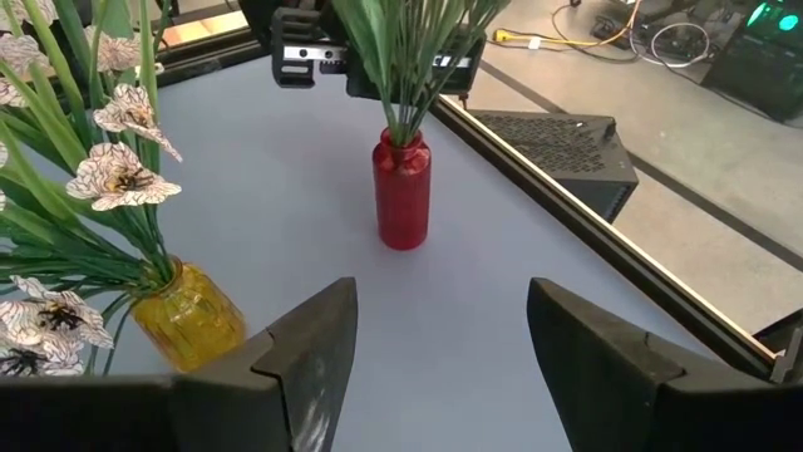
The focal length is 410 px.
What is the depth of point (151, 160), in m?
0.173
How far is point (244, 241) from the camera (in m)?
0.431
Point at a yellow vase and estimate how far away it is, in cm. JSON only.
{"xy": [190, 315], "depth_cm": 29.8}
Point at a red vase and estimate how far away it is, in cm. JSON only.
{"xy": [402, 202], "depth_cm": 36.7}
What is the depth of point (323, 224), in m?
0.450
